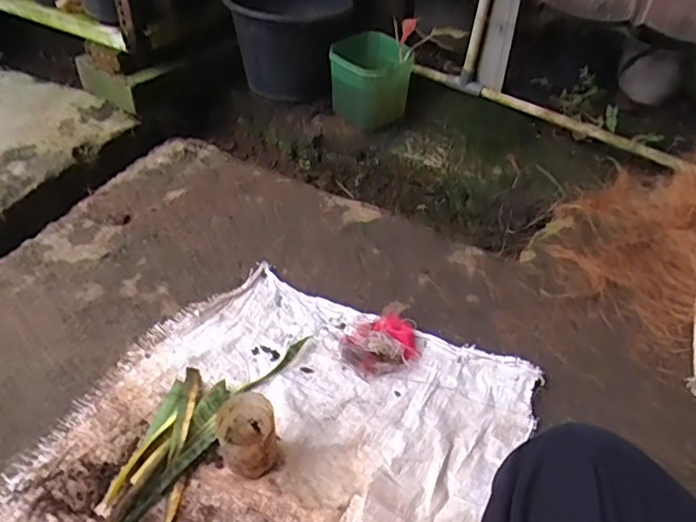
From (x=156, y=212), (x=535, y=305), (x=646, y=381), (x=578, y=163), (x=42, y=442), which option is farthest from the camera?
(x=578, y=163)

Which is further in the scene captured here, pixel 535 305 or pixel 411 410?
pixel 535 305

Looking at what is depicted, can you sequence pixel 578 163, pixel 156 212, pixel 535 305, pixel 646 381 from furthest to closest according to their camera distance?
pixel 578 163
pixel 156 212
pixel 535 305
pixel 646 381

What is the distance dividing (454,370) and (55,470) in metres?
0.53

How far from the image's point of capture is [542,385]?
803mm

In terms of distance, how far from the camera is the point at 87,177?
3.811 ft

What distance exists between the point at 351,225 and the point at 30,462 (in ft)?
2.02

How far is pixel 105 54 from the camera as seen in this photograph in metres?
1.20

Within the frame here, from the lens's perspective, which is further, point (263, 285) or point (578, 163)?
point (578, 163)

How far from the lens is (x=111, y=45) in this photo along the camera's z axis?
1.18m

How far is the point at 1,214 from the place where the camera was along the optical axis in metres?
1.04

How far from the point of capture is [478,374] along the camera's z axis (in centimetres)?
82.5

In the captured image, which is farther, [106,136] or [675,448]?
[106,136]

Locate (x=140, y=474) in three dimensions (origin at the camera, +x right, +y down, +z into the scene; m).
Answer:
(-0.247, 0.254, 0.683)

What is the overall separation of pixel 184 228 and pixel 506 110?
2.394 ft

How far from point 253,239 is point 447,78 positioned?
0.58 m

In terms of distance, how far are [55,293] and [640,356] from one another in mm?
909

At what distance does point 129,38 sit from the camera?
3.793ft

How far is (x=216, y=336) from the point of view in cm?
85.6

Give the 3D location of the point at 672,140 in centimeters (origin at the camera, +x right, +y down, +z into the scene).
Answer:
(71.6, -26.6, 126.9)

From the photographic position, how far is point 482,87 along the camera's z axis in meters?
1.24

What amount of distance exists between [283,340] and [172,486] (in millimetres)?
256

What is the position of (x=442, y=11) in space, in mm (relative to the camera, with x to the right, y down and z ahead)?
(197, -522, 1204)
